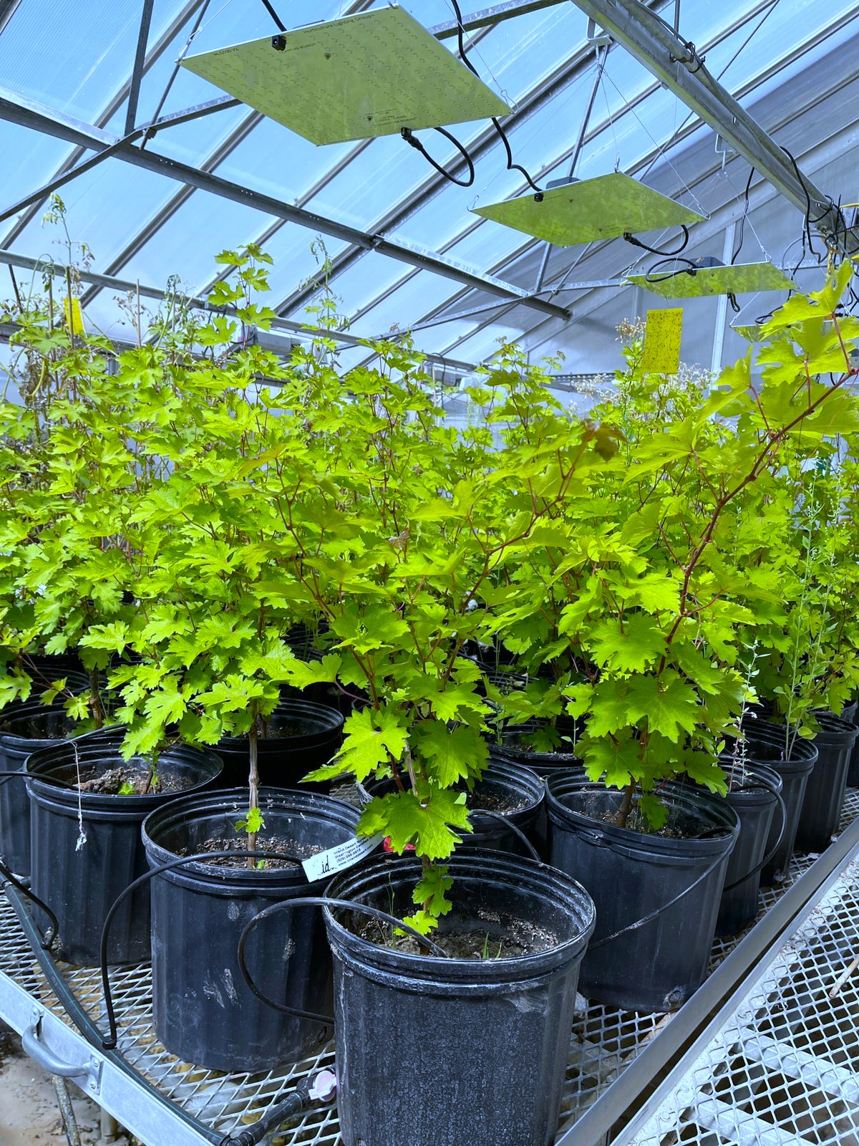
> please estimate depth for the plant label tag
(Unit: feet) No need to be exact. Reply in plain English.
The plant label tag lies at roughly 4 ft from the camera.
> Could you check which is nearer to the camera, the black plastic nursery pot near (x=219, y=924) or the electrical cable near (x=433, y=162)? Reply in plain English.
Comparing how far the black plastic nursery pot near (x=219, y=924) and the electrical cable near (x=433, y=162) are from the camera, the nearer is the black plastic nursery pot.
> Is it the suspension wire near (x=590, y=106) or pixel (x=276, y=750) that's closer to the camera? Reply in plain English.
In the comparison between the suspension wire near (x=590, y=106) and pixel (x=276, y=750), the closer to the camera is pixel (x=276, y=750).
> Can you tell me whether pixel (x=26, y=101) or pixel (x=677, y=976) is closer to the camera? Reply in plain English.
Looking at pixel (x=26, y=101) and pixel (x=677, y=976), the camera sits closer to pixel (x=677, y=976).
> How far is pixel (x=182, y=935) from where the picture was taken? (Unit: feet) No need to be exact. Reply in plain English.
From the lens, pixel (x=182, y=935) is about 5 ft away.
